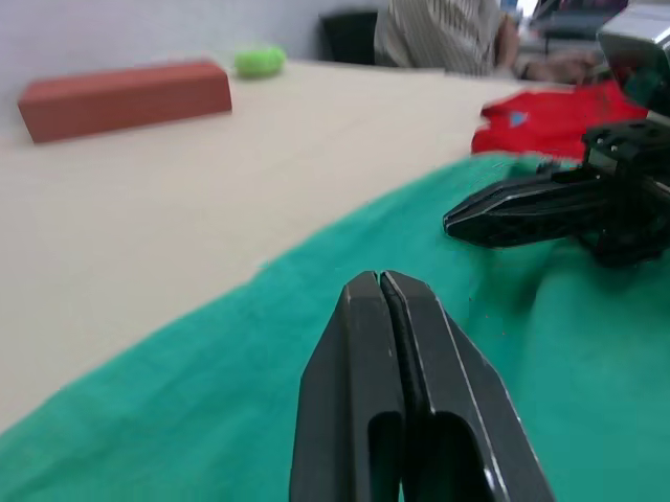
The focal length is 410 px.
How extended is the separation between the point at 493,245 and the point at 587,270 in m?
0.047

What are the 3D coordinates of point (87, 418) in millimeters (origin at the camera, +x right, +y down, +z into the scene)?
(-80, 55, 131)

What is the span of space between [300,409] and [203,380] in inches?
3.53

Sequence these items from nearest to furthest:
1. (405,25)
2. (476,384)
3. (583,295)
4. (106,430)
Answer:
1. (476,384)
2. (106,430)
3. (583,295)
4. (405,25)

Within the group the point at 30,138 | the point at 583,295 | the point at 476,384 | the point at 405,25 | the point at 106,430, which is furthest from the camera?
the point at 405,25

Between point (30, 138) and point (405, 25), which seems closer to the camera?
point (30, 138)

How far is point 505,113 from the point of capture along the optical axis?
1.465 feet

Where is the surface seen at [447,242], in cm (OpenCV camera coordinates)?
(5.4, -0.4, 19.6)

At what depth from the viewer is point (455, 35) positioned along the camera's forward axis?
924mm

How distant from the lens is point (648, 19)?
17.0 centimetres

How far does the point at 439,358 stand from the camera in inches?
2.50

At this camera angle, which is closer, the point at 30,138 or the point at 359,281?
the point at 359,281

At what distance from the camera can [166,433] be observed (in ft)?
0.428

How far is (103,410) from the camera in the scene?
133 mm

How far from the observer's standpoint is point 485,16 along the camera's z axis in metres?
0.917

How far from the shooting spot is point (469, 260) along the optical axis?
189 millimetres

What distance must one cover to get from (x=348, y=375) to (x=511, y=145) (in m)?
0.363

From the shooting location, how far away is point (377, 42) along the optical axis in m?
0.965

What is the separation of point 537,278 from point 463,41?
90.4 centimetres

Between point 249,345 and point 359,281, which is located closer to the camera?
point 359,281

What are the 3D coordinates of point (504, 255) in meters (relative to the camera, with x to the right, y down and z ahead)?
(0.083, 0.003, 0.200)

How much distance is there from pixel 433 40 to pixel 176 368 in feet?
3.276

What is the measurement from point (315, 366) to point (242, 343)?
0.286 feet
